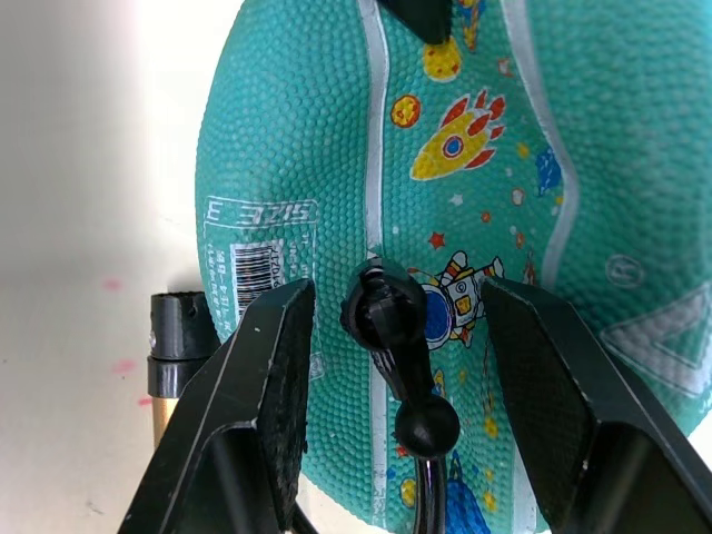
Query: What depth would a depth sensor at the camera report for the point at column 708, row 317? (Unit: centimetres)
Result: 6.9
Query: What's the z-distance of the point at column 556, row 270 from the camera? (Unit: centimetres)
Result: 9.0
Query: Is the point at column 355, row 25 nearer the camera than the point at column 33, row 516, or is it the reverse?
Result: point at column 355, row 25
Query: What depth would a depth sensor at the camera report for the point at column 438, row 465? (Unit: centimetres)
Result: 9.8
